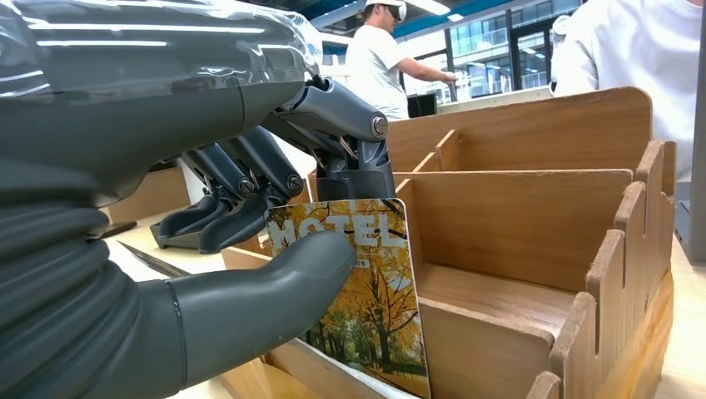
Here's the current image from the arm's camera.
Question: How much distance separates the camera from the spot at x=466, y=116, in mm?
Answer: 231 millimeters.

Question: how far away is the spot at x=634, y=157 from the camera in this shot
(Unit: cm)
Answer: 17.6 centimeters.

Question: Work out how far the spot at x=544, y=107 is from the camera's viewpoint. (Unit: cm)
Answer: 19.7 centimeters.

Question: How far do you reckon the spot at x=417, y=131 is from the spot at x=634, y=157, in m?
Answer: 0.129 meters.

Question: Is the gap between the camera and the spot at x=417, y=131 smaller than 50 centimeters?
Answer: Yes.

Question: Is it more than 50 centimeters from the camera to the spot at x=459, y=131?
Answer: No.

